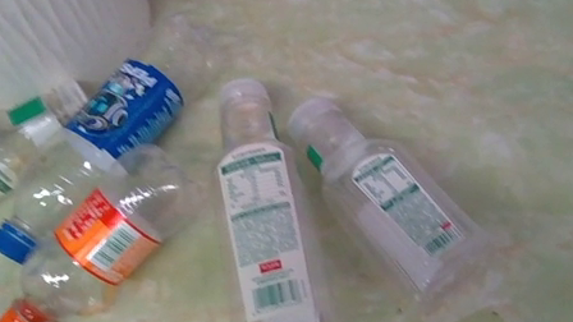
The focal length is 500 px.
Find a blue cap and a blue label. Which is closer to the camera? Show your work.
Blue cap: at (13, 242), depth ≈ 33.8 cm
Blue label: at (136, 105), depth ≈ 37.3 cm
Depths: 33.8 < 37.3
Closer to the camera: blue cap
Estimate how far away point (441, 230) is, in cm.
28.4
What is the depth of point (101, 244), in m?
0.313
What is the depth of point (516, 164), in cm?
36.6
